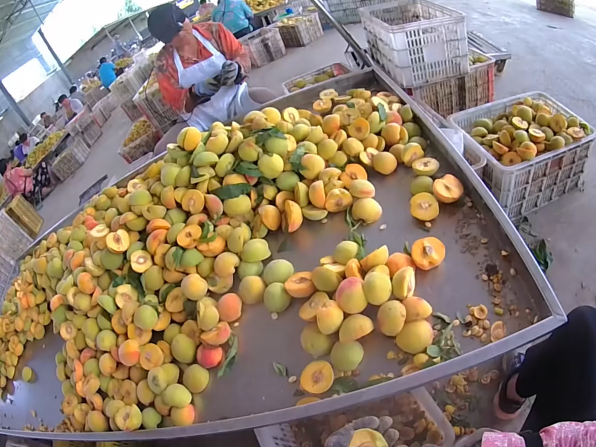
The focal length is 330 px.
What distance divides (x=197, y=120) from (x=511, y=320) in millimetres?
1481

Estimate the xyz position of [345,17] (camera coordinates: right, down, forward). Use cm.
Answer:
(23.4, -119.5, 158.3)

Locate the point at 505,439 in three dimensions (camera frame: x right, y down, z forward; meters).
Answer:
(0.224, 0.231, 0.243)

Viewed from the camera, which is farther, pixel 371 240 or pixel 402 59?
pixel 402 59

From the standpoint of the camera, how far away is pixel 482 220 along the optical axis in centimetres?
61.1

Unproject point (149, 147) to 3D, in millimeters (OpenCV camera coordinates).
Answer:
(-1039, -554, 2076)

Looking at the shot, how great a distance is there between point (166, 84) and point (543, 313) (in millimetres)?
1562

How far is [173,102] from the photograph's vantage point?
4.420ft

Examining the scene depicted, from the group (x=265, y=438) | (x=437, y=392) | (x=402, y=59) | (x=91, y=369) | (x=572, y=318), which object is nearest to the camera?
(x=572, y=318)

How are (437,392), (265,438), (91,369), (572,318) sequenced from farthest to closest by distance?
(437,392)
(91,369)
(265,438)
(572,318)

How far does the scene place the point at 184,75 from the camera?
4.396 feet

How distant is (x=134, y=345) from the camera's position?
63.4 centimetres

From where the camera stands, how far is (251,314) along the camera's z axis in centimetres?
66.5

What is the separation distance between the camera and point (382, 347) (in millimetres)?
525

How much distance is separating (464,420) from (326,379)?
0.504 m

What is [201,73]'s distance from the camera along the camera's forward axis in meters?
1.351

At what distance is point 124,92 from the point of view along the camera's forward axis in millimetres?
3232

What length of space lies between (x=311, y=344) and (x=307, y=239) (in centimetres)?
29.8

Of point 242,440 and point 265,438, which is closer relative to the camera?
point 265,438

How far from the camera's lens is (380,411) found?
23.67 inches

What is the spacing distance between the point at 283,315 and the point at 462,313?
347 millimetres

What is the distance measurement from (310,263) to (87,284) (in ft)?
1.995
